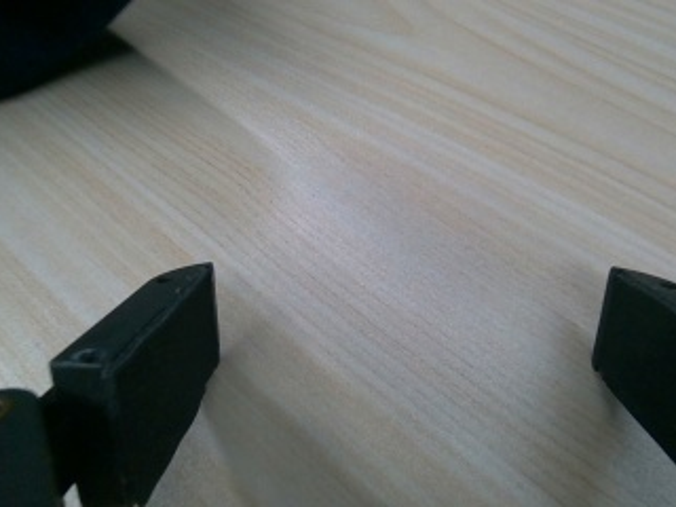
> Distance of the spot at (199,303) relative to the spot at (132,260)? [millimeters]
In the real scene, the spot at (132,260) and the spot at (199,303) are separated by 49 mm, point to point.
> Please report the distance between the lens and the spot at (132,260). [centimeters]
Relative to the camera, the spot at (132,260) sits at a depth of 12.0 cm.
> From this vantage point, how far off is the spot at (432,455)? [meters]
The camera is separated from the spot at (432,455) by 0.094 m.
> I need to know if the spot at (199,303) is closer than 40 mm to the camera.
no
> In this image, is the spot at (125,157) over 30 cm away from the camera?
no
